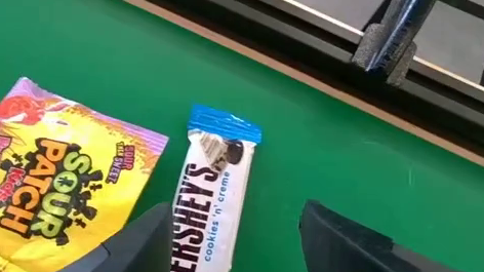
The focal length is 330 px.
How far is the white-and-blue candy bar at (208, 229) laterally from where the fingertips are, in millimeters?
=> 11 millimeters left
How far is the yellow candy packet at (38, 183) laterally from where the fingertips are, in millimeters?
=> 78 millimeters left
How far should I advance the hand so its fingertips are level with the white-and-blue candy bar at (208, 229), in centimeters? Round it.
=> 2 centimeters
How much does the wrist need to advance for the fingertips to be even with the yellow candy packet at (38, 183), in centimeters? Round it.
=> 2 centimeters
